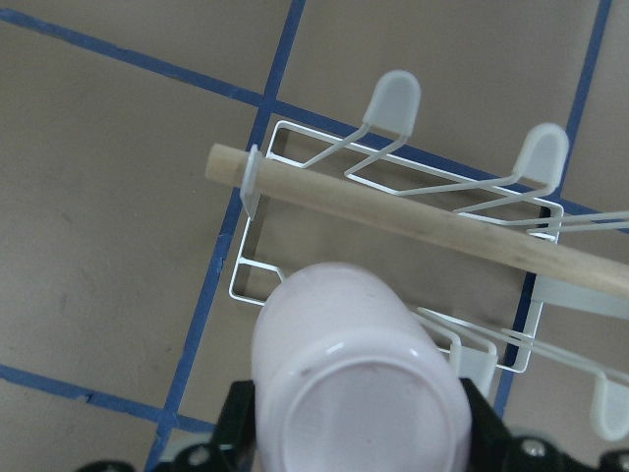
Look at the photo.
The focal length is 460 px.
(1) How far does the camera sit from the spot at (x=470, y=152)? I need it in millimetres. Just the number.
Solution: 353
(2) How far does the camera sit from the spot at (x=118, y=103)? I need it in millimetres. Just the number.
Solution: 326
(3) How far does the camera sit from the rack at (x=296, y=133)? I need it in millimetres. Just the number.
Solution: 337
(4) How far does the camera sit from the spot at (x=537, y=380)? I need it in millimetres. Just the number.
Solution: 353
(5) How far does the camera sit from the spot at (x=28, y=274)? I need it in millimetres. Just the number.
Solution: 317
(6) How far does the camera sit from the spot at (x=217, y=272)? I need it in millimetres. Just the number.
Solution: 330
